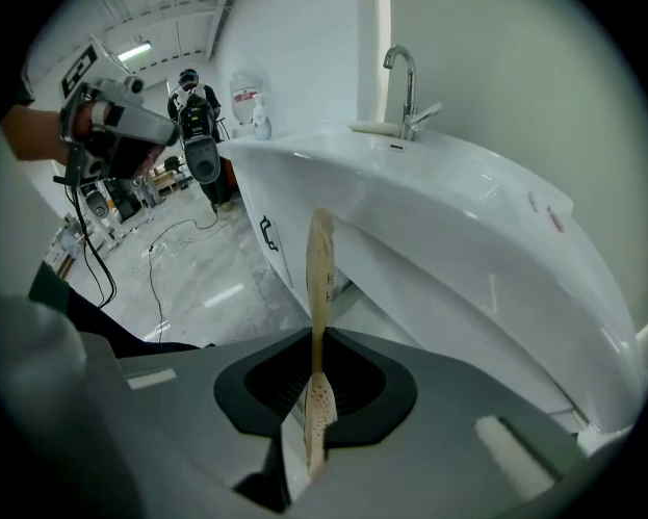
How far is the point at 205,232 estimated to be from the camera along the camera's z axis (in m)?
1.319

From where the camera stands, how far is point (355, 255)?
0.170 meters

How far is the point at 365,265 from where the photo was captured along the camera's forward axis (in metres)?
0.163

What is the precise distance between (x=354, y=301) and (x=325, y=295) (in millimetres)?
202

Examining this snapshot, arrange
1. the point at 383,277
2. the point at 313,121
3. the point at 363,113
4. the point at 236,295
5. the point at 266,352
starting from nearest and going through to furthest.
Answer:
the point at 266,352, the point at 383,277, the point at 363,113, the point at 313,121, the point at 236,295

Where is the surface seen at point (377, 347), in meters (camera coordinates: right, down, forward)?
(0.029, 0.049, 0.078)

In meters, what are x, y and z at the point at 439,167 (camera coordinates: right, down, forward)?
(0.303, -0.236, 0.319)

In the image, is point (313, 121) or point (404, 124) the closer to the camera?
point (404, 124)

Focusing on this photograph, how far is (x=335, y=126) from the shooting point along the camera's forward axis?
559mm

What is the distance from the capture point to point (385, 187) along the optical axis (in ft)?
0.294

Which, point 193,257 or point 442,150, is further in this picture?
point 193,257

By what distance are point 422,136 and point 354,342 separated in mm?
562

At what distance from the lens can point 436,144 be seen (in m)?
0.321

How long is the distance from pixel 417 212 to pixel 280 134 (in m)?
0.683

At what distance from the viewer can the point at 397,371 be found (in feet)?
0.195

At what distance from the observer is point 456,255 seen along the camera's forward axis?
7.4 centimetres

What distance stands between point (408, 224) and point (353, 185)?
49mm

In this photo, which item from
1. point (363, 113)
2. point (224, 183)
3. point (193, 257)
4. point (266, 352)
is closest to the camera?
point (266, 352)

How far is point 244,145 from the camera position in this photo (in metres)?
0.246

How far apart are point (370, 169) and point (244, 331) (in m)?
0.903

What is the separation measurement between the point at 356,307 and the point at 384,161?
43.4 centimetres

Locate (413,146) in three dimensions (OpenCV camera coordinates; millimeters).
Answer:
(254, -318, 348)

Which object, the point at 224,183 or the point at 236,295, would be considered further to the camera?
the point at 224,183
